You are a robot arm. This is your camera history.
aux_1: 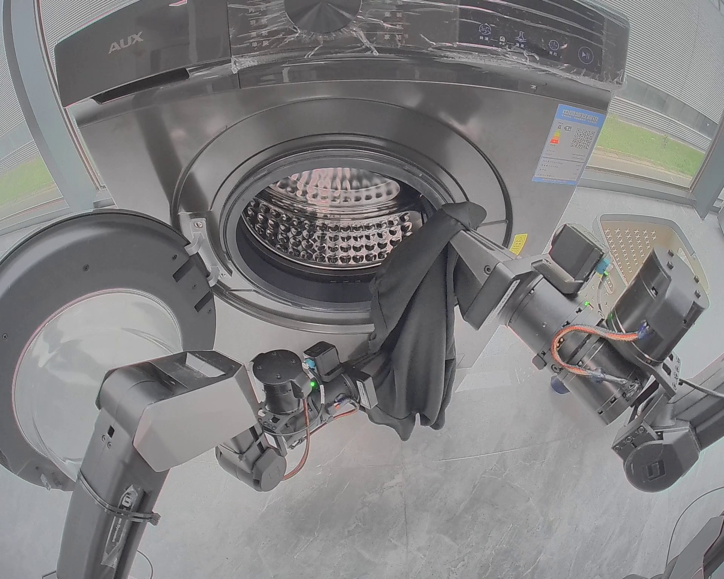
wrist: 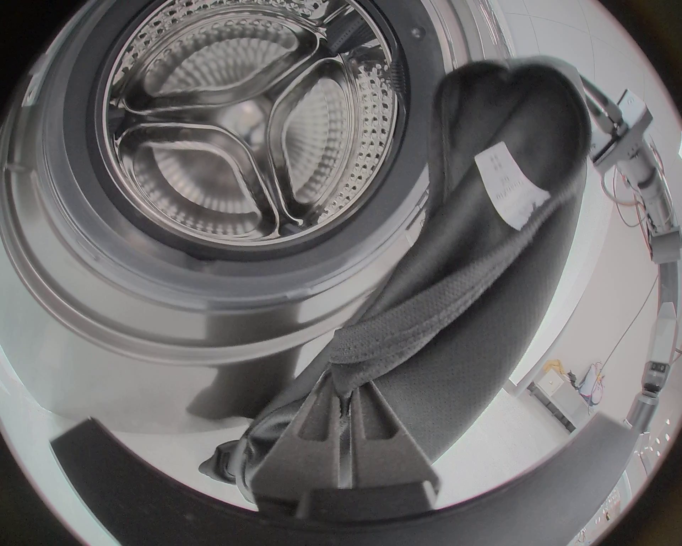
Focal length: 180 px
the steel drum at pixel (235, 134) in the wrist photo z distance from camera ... 25.1 centimeters.
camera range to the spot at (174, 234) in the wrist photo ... 12.2 centimeters.
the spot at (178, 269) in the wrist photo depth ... 9.3 centimeters.
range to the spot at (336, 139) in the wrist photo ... 38.3 centimeters.
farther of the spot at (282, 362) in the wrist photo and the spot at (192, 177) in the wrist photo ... The spot at (192, 177) in the wrist photo.
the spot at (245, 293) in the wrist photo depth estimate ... 12.7 centimeters.
